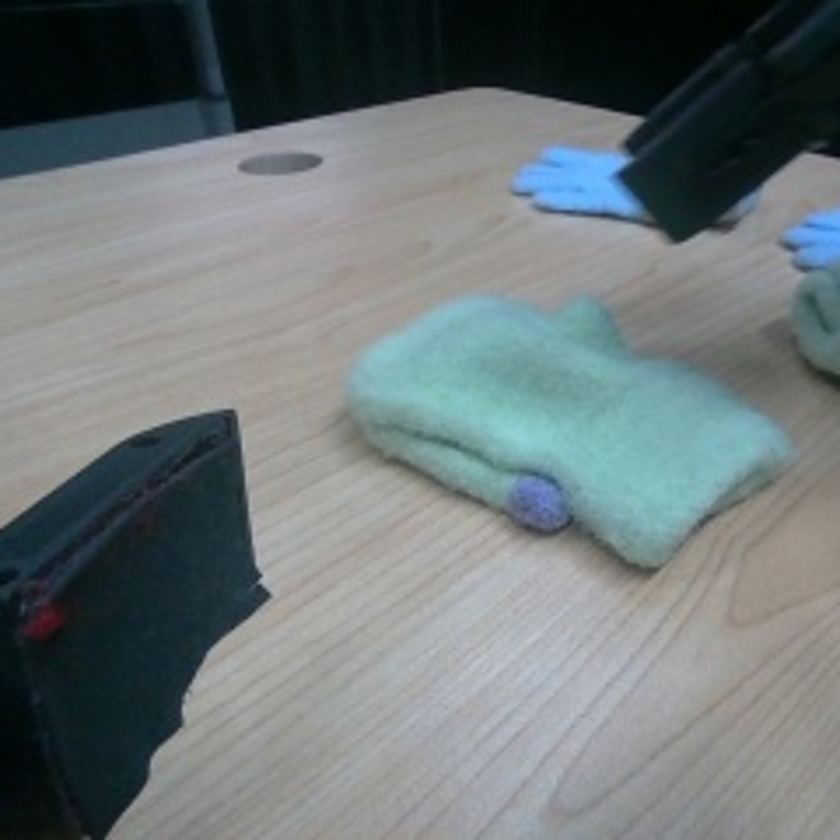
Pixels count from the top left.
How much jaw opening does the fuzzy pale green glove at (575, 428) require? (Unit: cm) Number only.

10.5

